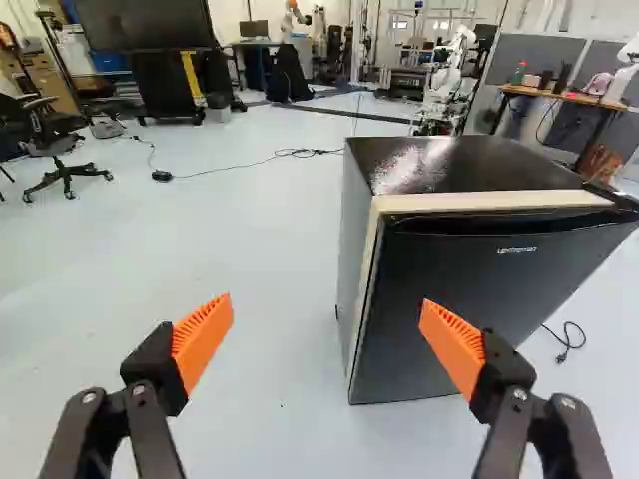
The camera is separated from pixel <273, 34> by 5.48 m.
The distance from the camera to pixel <324, 377> is 0.93 m.
From where the picture was taken, pixel <257, 288> is about 1.26 m away.
Compared with pixel <260, 453>, pixel <570, 53> is farther from the lens by 1.41 m.
